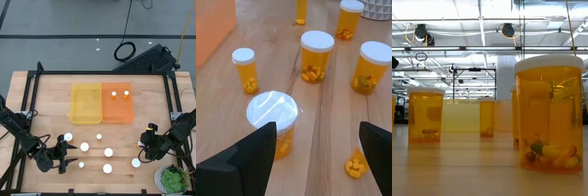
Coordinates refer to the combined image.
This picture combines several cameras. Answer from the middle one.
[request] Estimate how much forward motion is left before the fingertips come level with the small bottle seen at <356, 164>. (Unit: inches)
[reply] 2 inches in the pointing direction.
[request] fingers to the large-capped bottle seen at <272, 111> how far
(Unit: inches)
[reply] Around 2 inches to the large-capped bottle seen at <272, 111>.
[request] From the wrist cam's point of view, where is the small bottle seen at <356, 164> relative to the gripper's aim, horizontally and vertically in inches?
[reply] Approximately 2 inches to the right and 3 inches down.
